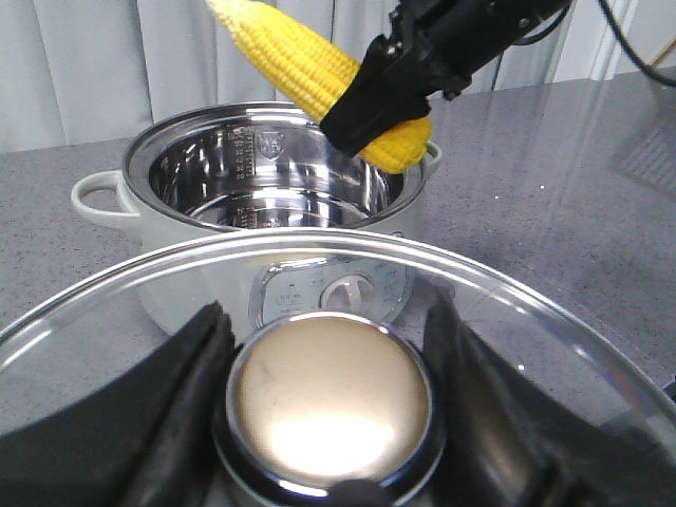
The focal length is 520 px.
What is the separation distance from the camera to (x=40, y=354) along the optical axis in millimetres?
158

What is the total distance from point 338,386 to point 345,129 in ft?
0.874

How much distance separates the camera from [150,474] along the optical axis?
71 mm

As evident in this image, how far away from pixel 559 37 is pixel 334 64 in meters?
0.898

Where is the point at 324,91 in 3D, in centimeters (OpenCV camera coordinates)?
(-0.9, -9.3, 34.6)

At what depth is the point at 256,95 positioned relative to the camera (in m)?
0.811

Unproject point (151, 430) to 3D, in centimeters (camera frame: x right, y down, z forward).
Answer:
(-2.6, 2.7, 7.2)

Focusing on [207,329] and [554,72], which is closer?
[207,329]

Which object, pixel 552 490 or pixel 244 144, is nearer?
pixel 552 490

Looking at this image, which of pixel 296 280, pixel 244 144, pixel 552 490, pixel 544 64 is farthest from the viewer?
pixel 544 64

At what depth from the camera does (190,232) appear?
1.074 ft

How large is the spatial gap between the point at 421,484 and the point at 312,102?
0.297m

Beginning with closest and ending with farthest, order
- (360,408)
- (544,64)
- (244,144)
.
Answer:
(360,408) → (244,144) → (544,64)

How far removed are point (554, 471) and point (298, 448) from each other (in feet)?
0.124

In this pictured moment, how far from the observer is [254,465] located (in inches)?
3.21

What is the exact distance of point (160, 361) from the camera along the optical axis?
0.285ft

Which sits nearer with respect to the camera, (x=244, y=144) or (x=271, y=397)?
(x=271, y=397)

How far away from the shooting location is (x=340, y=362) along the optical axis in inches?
3.74

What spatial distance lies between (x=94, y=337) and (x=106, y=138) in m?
0.402

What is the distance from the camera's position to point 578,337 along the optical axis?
167 millimetres

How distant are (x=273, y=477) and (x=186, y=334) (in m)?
0.031

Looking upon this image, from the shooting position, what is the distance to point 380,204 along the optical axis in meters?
0.451

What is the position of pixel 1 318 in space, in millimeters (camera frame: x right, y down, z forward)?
(-277, 72, 428)
